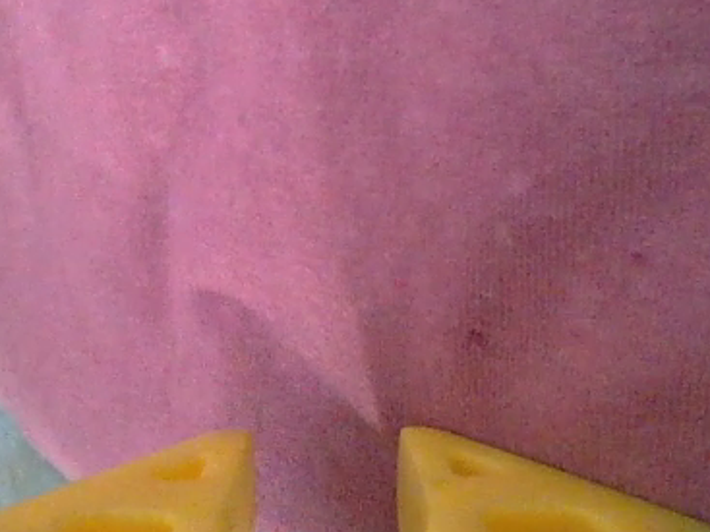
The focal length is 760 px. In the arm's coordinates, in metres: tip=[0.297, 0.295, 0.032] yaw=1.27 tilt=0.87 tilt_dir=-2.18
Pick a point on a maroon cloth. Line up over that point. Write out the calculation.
Maroon cloth: pixel (457, 78)
Going straight down, the gripper lands at: (366, 443)
Offset right in the image ≈ 0.010 m
Offset up in the image ≈ 0.047 m
Image right, in the arm's axes = (cos(yaw), sin(yaw)) = (cos(1.27), sin(1.27)) = (0.296, 0.955)
Image up, in the arm's axes = (-sin(yaw), cos(yaw)) = (-0.955, 0.296)
Move = offset right × image right + offset up × image up = 0.010 × (0.296, 0.955) + 0.047 × (-0.955, 0.296) = (-0.042, 0.023) m
New position = tip + move = (0.297, 0.295) + (-0.042, 0.023) = (0.255, 0.318) m
Distance to move = √((-0.042)² + 0.023²) = 0.048 m
Already lined up (within 0.02 m)? 0.048 ≥ 0.02, so no
